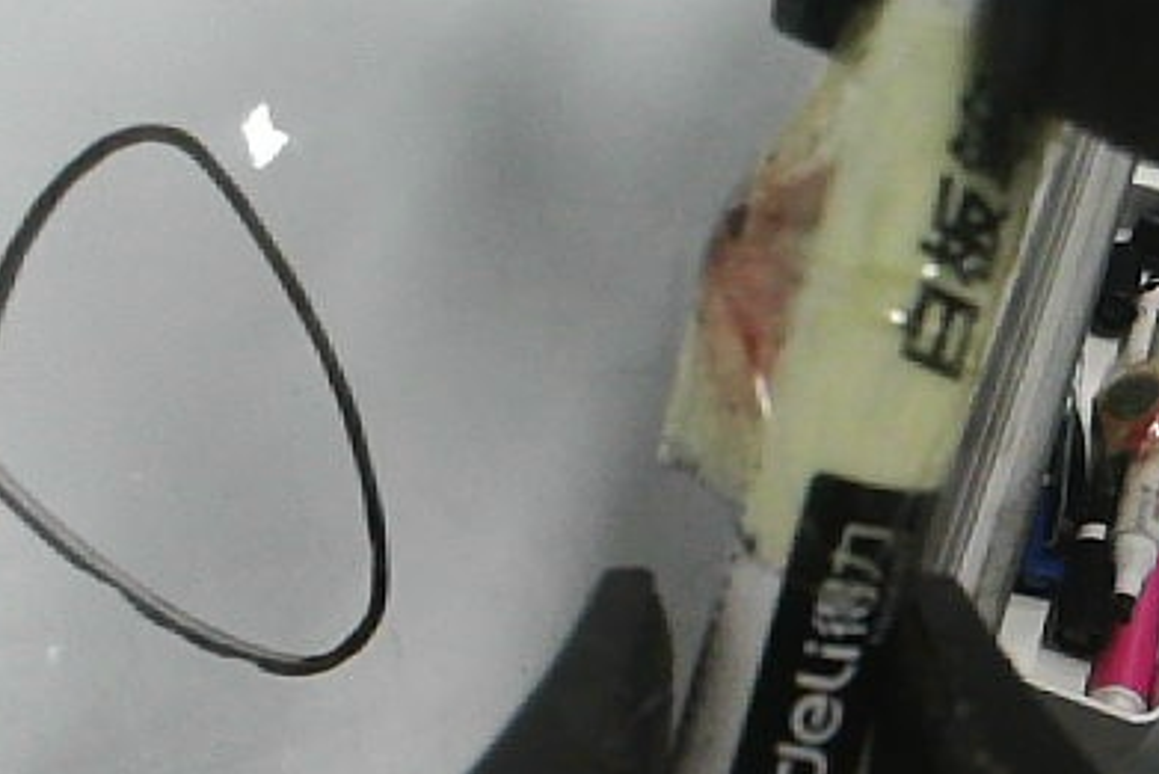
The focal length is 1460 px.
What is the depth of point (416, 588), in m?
0.18
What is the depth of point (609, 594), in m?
0.11
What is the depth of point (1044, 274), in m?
0.30
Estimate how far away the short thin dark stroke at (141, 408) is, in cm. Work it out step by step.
Actual span ~ 5.9 cm
Opposite edges: (27, 213), (296, 674)
Apparent span = sqrt((296 - 27)**2 + (674 - 213)**2) = 534 px
Distance from the camera = focal length * actual span / apparent span = 1460 * 5.9 / 534 = 16.1 cm
